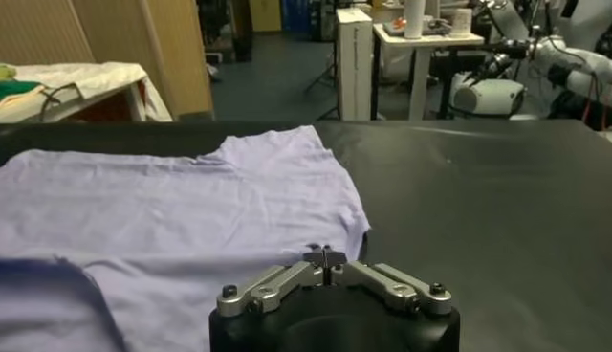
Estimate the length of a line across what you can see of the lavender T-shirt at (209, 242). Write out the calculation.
True span ≈ 32.3 cm
Endpoints: (38, 258), (368, 228)
Span in the image = √((368 − 38)² + (258 − 228)²) = 331 px
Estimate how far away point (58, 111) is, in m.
0.850
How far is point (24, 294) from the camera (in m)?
0.272
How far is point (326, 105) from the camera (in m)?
3.024
